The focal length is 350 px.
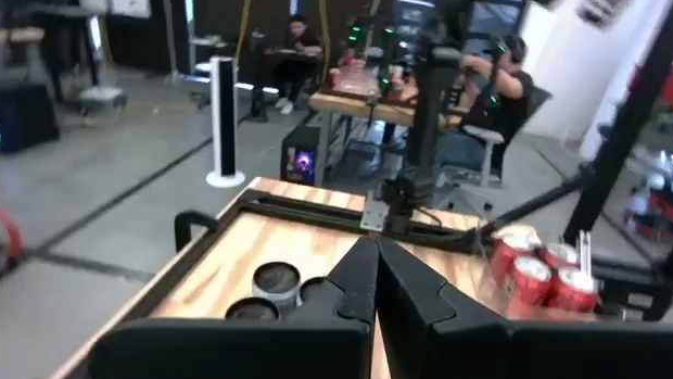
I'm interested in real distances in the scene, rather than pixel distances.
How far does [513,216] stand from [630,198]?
3382 mm

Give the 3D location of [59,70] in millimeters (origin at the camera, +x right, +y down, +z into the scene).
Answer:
(-2806, -1208, 3587)

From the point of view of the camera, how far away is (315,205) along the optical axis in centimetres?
87.1

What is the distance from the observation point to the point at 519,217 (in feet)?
2.755

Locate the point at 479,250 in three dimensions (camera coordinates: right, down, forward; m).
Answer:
(0.310, 0.132, 0.753)

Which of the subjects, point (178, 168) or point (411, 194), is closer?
point (411, 194)

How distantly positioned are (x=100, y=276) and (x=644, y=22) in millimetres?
5290

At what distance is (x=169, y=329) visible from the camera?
3.6 cm

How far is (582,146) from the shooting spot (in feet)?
13.716

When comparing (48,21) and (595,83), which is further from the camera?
(595,83)

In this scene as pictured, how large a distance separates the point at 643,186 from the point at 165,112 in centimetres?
501.1

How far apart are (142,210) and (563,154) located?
14.873ft

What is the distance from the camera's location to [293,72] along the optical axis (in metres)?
4.345

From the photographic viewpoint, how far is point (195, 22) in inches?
165.87

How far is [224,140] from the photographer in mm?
2747

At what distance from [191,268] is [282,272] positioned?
11.80 inches

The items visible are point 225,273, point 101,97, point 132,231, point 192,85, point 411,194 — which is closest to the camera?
point 225,273

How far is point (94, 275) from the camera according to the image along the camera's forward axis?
5.727ft

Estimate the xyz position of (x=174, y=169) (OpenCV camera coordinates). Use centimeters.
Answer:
(-131.7, -15.8, 287.1)

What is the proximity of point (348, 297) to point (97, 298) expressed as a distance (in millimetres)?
1967

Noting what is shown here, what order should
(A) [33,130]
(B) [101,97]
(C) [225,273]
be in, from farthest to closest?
1. (B) [101,97]
2. (A) [33,130]
3. (C) [225,273]

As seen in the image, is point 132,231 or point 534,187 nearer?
point 132,231

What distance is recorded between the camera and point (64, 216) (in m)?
2.144
